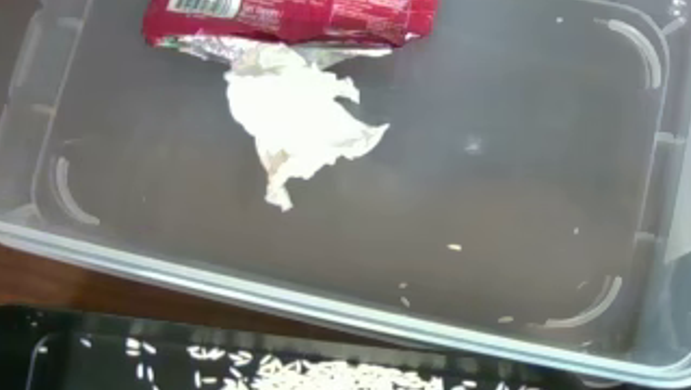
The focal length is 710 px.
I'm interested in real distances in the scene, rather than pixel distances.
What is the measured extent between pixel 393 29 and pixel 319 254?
0.113m

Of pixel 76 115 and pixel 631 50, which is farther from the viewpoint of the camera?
pixel 76 115

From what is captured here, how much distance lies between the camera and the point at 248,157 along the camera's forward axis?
1.147ft

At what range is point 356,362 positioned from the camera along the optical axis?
31.6 cm

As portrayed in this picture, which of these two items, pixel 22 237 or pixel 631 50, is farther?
pixel 631 50

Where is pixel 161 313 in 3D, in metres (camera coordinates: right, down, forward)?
(-0.087, 0.057, 0.344)

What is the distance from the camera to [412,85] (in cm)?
34.2

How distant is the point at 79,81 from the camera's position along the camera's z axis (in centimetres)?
37.9

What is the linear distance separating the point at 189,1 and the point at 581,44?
0.191m

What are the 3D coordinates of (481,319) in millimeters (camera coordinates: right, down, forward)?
(61, 55, 305)

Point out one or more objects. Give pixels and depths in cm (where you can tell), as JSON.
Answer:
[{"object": "clear tub", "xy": [687, 291]}, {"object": "white tissue", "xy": [295, 118], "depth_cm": 30.8}]

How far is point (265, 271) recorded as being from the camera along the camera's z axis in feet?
1.088

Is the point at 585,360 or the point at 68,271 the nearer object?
the point at 585,360

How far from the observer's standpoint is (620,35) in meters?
0.329

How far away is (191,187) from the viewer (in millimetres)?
352

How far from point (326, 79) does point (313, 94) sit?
17mm

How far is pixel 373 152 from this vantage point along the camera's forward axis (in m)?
0.337

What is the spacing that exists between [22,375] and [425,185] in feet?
0.690
